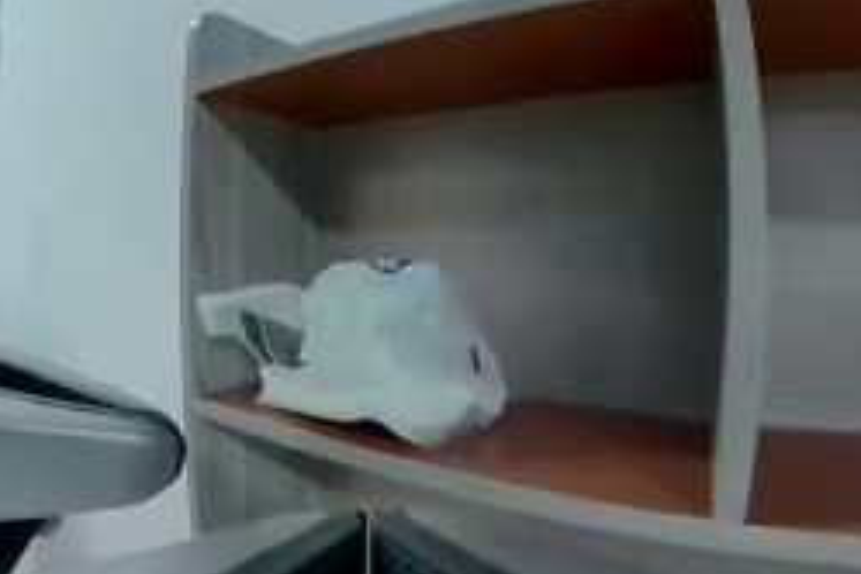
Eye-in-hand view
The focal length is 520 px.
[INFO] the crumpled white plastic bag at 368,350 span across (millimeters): 80
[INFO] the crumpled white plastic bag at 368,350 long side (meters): 0.135
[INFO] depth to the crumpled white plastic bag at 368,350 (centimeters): 25.3
